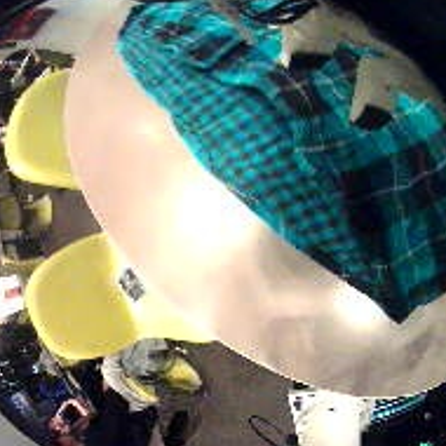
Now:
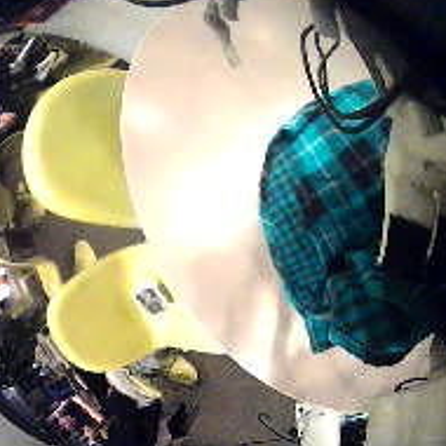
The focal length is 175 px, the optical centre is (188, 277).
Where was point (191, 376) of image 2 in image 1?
[193, 383]
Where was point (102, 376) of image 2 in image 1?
[98, 377]
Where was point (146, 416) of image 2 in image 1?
[138, 420]
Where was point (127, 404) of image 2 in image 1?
[119, 406]
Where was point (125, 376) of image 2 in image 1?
[120, 377]
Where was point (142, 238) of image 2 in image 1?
hidden
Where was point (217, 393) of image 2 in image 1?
[222, 400]
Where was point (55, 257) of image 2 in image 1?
hidden
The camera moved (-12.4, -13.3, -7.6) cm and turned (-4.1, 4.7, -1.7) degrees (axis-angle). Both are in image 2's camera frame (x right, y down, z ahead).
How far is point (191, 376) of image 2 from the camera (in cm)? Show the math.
In image 1: (193, 383)
Lens distortion: too large to triangulate
Depth by eye ≈ 150.6 cm
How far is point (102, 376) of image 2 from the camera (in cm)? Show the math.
In image 1: (98, 377)
Lens distortion: too large to triangulate
Depth by eye ≈ 140.7 cm
